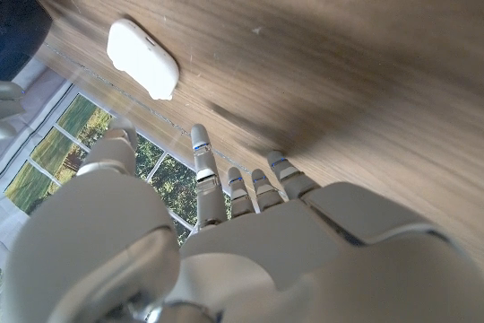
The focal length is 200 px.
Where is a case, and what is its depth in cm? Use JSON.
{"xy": [142, 58], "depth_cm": 15.6}
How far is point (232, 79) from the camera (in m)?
0.14
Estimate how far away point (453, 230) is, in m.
0.13
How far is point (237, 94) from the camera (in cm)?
15.3
